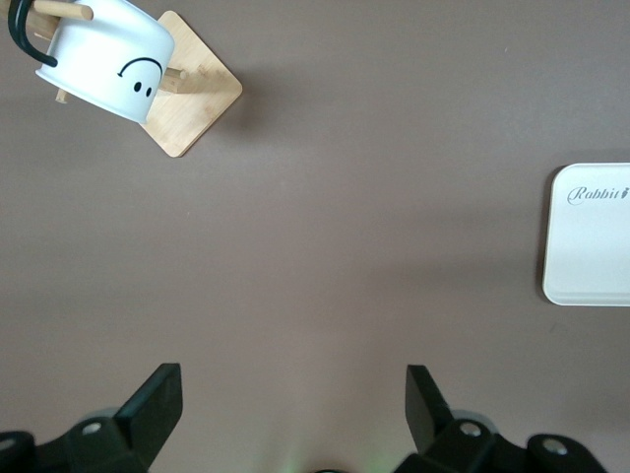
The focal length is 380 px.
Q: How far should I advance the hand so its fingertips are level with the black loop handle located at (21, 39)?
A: 5.4 in.
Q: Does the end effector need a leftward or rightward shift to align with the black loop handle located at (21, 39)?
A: Left.
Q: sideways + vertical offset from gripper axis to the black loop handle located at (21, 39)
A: 8.4 in left, 7.9 in up.
